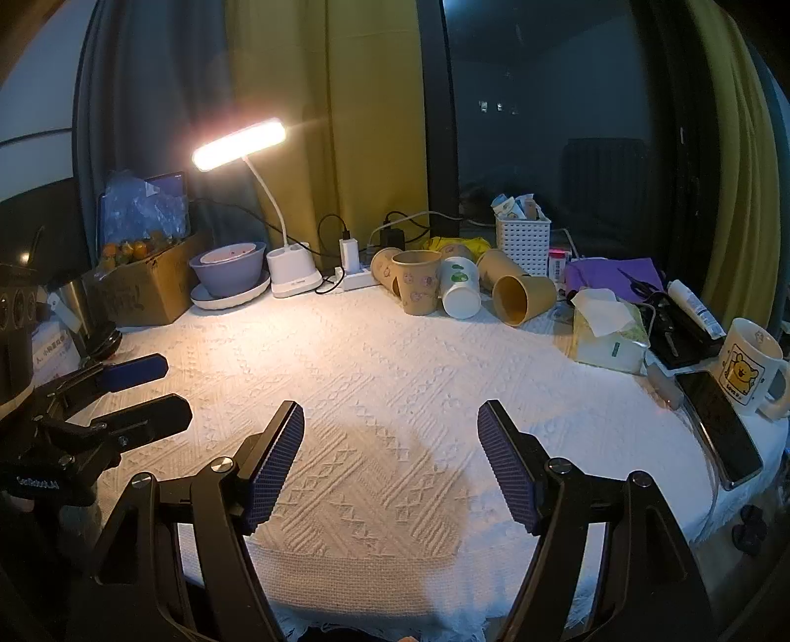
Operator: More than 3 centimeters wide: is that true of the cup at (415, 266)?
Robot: Yep
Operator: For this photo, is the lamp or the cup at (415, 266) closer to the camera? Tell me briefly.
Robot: Closer: the cup
